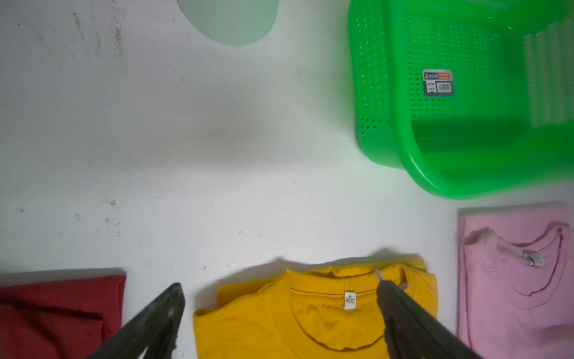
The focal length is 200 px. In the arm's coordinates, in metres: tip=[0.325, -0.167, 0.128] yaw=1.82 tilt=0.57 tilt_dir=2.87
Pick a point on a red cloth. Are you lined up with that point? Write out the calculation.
Red cloth: at (58, 318)
Where the gripper would land: (248, 231)
Error right in the image ≈ -0.145 m
Error up in the image ≈ -0.048 m
Image right, in the arm's axes = (cos(yaw), sin(yaw)) = (cos(1.82), sin(1.82)) = (-0.247, 0.969)
Image up, in the arm's axes = (-sin(yaw), cos(yaw)) = (-0.969, -0.247)
Move = error right × image right + error up × image up = -0.145 × (-0.247, 0.969) + (-0.048) × (-0.969, -0.247) = (0.082, -0.129) m
Target = tip + move = (0.325, -0.167) + (0.082, -0.129) = (0.407, -0.296) m
Length of the move = √(0.082² + (-0.129)²) = 0.153 m
Lined up (within 0.02 m)? 0.153 ≥ 0.02, so no
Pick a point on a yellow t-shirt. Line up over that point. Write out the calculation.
Yellow t-shirt: at (284, 317)
Where the gripper would land: (248, 231)
Error right in the image ≈ 0.032 m
Error up in the image ≈ -0.077 m
Image right, in the arm's axes = (cos(yaw), sin(yaw)) = (cos(1.82), sin(1.82)) = (-0.247, 0.969)
Image up, in the arm's axes = (-sin(yaw), cos(yaw)) = (-0.969, -0.247)
Move = error right × image right + error up × image up = 0.032 × (-0.247, 0.969) + (-0.077) × (-0.969, -0.247) = (0.067, 0.050) m
Target = tip + move = (0.325, -0.167) + (0.067, 0.050) = (0.392, -0.117) m
Length of the move = √(0.067² + 0.050²) = 0.084 m
Already lined up (within 0.02 m)? 0.084 ≥ 0.02, so no
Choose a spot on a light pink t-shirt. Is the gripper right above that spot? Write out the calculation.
Light pink t-shirt: at (517, 297)
Where the gripper would land: (248, 231)
Error right in the image ≈ 0.394 m
Error up in the image ≈ -0.116 m
Image right, in the arm's axes = (cos(yaw), sin(yaw)) = (cos(1.82), sin(1.82)) = (-0.247, 0.969)
Image up, in the arm's axes = (-sin(yaw), cos(yaw)) = (-0.969, -0.247)
Move = error right × image right + error up × image up = 0.394 × (-0.247, 0.969) + (-0.116) × (-0.969, -0.247) = (0.015, 0.410) m
Target = tip + move = (0.325, -0.167) + (0.015, 0.410) = (0.340, 0.243) m
Length of the move = √(0.015² + 0.410²) = 0.410 m
Lined up (within 0.02 m)? 0.410 ≥ 0.02, so no
